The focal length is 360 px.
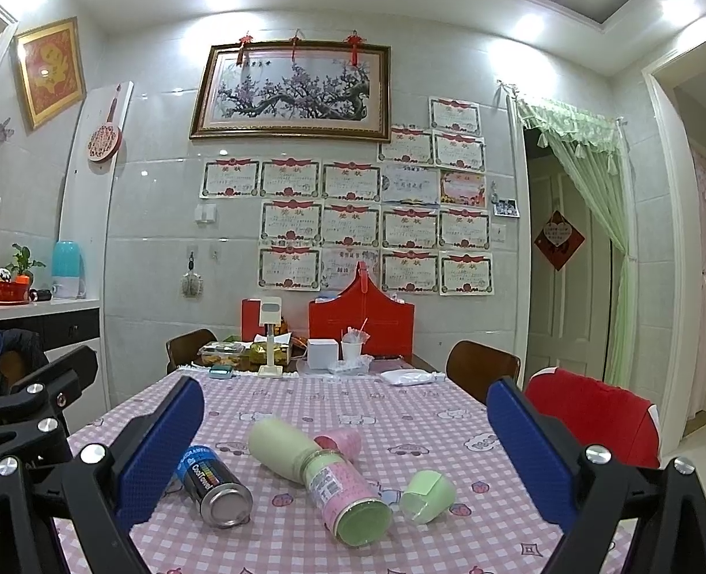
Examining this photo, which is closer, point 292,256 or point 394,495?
point 394,495

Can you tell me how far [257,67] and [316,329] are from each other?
4.347 ft

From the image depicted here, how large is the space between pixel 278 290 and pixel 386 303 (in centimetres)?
49.1

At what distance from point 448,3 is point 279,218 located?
1.521 meters

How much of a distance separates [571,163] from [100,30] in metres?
2.945

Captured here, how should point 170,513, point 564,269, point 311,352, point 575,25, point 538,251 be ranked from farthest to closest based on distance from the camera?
point 538,251, point 564,269, point 575,25, point 311,352, point 170,513

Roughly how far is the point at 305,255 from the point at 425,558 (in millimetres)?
1371

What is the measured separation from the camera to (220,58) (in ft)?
4.900

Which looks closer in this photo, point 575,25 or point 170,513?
point 170,513

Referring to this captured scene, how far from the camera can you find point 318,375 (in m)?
1.052

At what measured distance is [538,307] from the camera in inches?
93.97

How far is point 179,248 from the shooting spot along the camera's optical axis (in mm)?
1512

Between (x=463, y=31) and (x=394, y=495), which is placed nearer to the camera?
(x=394, y=495)

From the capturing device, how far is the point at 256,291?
60.83 inches

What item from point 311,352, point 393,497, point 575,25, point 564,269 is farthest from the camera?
point 564,269

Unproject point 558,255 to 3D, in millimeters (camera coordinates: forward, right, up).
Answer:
(2218, 1459, 218)

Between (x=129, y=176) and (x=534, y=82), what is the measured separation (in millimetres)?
2324

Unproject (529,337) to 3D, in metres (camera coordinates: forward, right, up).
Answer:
(2.453, 1.338, -0.386)

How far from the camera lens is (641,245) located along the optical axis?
1697 millimetres

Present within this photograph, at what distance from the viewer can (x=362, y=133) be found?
5.111 feet

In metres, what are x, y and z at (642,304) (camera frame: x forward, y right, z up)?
(1.696, 1.834, -0.119)

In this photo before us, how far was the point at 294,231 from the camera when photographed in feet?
5.107

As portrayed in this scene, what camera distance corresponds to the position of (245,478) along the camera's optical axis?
1.464ft
